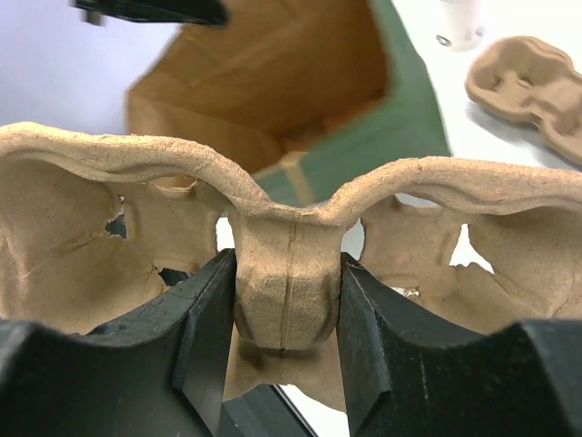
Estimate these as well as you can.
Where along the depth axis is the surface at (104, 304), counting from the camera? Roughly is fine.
16 cm.
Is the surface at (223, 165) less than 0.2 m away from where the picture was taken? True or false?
True.
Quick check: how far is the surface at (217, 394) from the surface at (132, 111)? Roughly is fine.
27 cm.
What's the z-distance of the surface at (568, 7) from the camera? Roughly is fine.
52 cm.
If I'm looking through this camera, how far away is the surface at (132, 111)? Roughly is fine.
31 cm.
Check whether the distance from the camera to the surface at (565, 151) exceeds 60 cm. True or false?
False.
